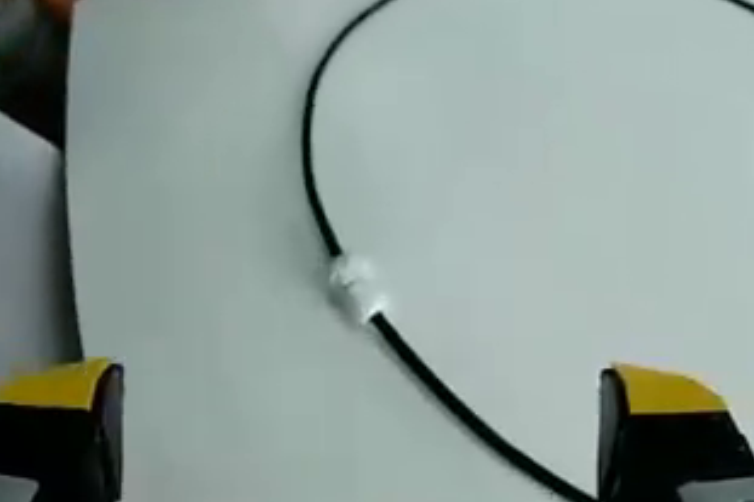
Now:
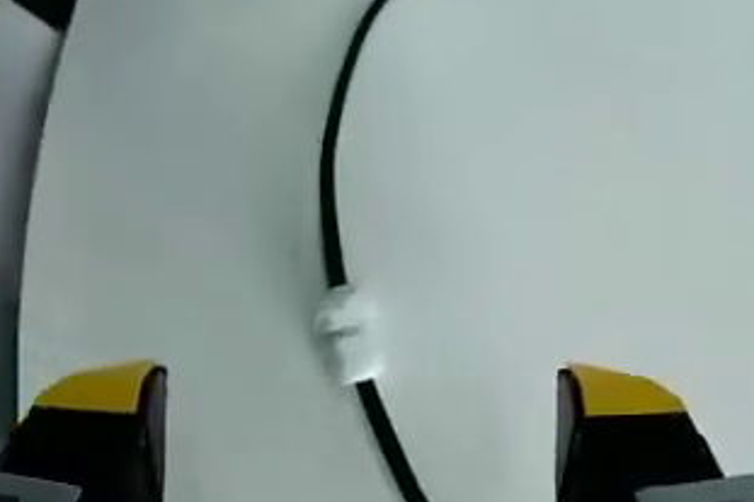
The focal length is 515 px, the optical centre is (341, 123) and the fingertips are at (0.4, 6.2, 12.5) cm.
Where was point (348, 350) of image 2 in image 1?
[358, 296]
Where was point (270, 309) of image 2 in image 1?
[289, 286]
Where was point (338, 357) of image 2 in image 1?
[352, 306]
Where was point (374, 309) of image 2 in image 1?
[369, 263]
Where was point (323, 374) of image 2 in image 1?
[343, 321]
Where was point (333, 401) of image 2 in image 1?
[356, 338]
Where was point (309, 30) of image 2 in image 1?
[265, 111]
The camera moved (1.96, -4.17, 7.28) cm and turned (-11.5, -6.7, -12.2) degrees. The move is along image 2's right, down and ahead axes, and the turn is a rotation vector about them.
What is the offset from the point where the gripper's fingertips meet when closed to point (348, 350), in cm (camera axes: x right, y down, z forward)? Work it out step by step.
Match in image 1: (358, 296)
Lens distortion: large, but it has little effect on this depth
Without the rotation = (358, 296) rotated by (11.5, 6.7, 12.2) degrees = (391, 194)
Disparity in y = 194 - 350 = -156 px
Pixels from centre = 194 - 123 = 71 px
Depth = (focal length * move down - pixels from centre * move ahead) / disparity = (515 * (-4.17) - 71 * 7.28) / (-156) = (-2147.55 - 516.88) / (-156) = -2664.43 / (-156) = 17.1 cm
Right of the camera: about 0.3 cm
Down from the camera: about 8.1 cm
Offset = (right, down, depth) - fingertips = (0.3, 8.1, 17.1) - (0.4, 6.2, 12.5) = (-0.1, 1.9, 4.6) cm
Is that point where the fingertips would close? no
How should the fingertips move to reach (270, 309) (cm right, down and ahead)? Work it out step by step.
Match in image 1: (289, 286)
Lens distortion: small
Without the rotation = (289, 286) rotated by (11.5, 6.7, 12.2) degrees = (329, 170)
Disparity in y = 170 - 309 = -139 px
Pixels from centre = 170 - 123 = 47 px
Depth = (focal length * move down - pixels from centre * move ahead) / disparity = (515 * (-4.17) - 47 * 7.28) / (-139) = (-2147.55 - 342.16) / (-139) = -2489.71 / (-139) = 17.9 cm
Right of the camera: about -2.6 cm
Down from the camera: about 6.8 cm
Offset = (right, down, depth) - fingertips = (-2.6, 6.8, 17.9) - (0.4, 6.2, 12.5) = (-3.0, 0.6, 5.4) cm
Is that point where the fingertips would close? no
